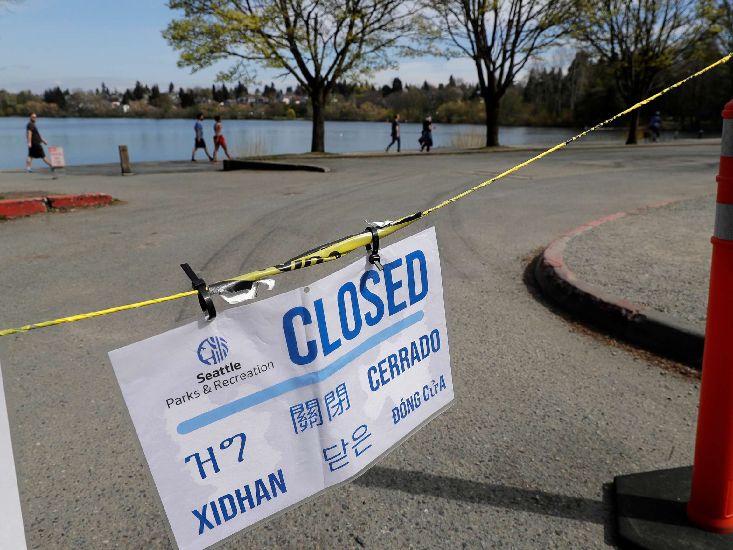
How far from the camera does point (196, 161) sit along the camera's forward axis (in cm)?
2284

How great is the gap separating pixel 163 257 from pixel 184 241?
0.88m

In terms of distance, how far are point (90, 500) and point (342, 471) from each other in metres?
1.46

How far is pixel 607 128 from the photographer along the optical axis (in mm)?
63667

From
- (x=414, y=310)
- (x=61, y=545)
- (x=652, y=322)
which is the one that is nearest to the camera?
(x=414, y=310)

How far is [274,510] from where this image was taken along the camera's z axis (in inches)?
65.3

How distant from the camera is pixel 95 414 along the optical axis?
332 cm

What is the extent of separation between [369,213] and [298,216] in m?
1.19

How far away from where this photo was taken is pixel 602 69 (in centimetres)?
3856

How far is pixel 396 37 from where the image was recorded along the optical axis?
25.4 m

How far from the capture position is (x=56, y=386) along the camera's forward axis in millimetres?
3655

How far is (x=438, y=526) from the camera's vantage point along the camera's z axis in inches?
94.4

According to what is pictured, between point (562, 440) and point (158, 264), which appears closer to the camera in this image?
point (562, 440)

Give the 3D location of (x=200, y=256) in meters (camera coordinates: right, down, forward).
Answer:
(-1.99, -0.23, 6.89)

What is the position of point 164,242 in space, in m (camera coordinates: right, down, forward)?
(-2.68, -0.43, 7.67)

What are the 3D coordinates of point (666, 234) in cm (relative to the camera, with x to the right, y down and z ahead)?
(364, -50, 686)

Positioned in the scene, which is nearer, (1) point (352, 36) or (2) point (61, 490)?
(2) point (61, 490)

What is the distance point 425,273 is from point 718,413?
1.27 metres

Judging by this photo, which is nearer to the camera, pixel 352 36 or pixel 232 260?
pixel 232 260

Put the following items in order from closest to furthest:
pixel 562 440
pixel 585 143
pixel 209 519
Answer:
pixel 209 519 < pixel 562 440 < pixel 585 143

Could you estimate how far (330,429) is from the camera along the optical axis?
173 centimetres

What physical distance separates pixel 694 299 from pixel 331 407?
3.83m

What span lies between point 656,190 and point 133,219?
10.1 meters
